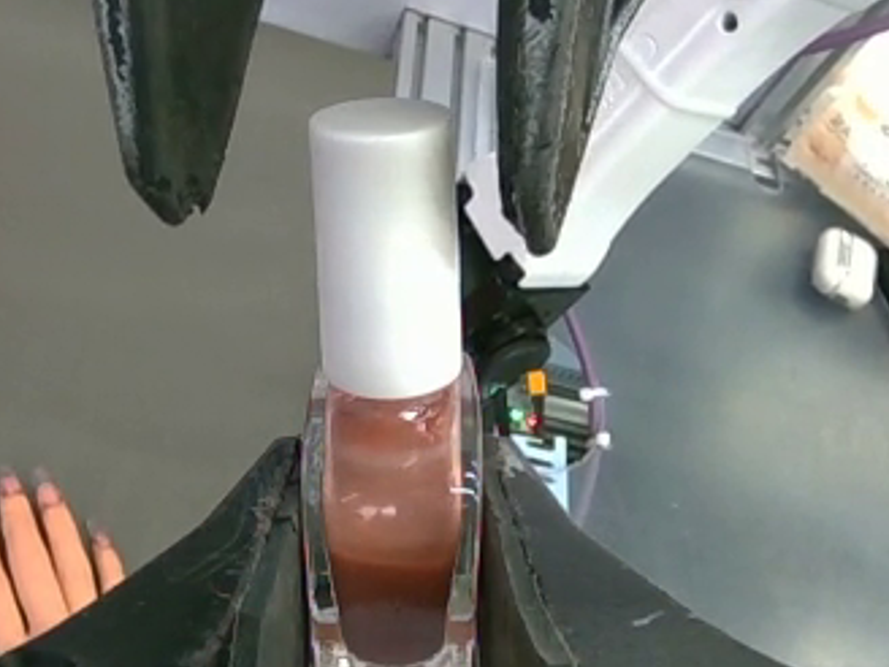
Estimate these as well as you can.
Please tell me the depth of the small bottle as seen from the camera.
118 mm.
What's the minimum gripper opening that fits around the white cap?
15 mm.
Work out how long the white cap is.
32 mm.
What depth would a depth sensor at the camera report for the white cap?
105 mm.
